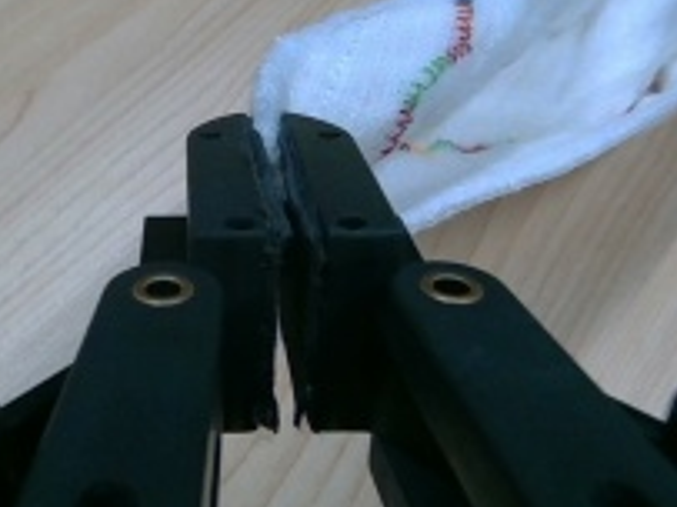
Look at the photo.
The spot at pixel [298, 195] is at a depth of 97 mm.
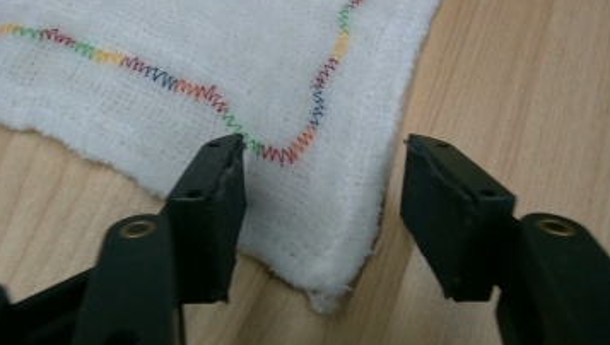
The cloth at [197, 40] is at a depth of 128 mm.
